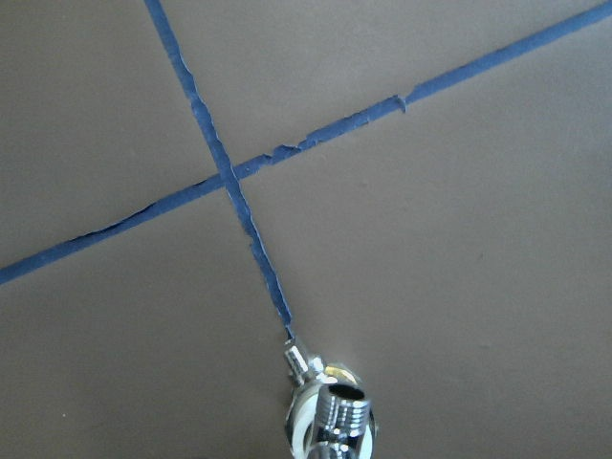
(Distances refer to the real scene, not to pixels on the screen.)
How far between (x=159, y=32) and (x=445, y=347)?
0.956 ft

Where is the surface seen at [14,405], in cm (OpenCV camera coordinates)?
(-19.2, 11.7, 28.8)

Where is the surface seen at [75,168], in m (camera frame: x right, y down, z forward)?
(-0.161, -0.041, 0.306)

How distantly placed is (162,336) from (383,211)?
167 mm

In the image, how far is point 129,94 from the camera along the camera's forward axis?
0.311 metres

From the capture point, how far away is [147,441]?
0.282m

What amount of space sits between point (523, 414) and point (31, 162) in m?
0.366

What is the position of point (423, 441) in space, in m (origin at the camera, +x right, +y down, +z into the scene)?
(0.072, 0.132, 0.274)

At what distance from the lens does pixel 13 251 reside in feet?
0.988

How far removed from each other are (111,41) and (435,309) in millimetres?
292

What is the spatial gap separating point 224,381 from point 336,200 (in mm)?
138

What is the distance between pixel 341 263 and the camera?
29.0cm

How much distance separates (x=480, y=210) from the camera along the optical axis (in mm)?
289

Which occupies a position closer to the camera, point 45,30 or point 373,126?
point 373,126

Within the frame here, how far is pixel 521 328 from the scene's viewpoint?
0.916ft

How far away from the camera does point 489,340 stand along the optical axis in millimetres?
279

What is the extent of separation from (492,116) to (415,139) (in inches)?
2.13

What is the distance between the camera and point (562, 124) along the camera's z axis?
293mm

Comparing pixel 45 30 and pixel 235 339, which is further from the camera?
pixel 45 30

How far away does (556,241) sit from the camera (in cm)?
28.4

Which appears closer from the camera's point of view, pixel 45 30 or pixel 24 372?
pixel 24 372
